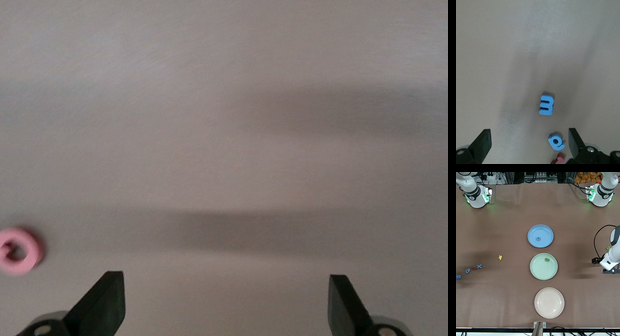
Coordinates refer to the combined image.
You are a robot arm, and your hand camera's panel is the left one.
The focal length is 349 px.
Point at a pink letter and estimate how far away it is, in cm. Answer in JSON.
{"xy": [13, 250], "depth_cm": 24.7}
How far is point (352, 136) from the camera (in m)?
0.226
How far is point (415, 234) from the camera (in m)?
0.240
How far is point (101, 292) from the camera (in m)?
0.132
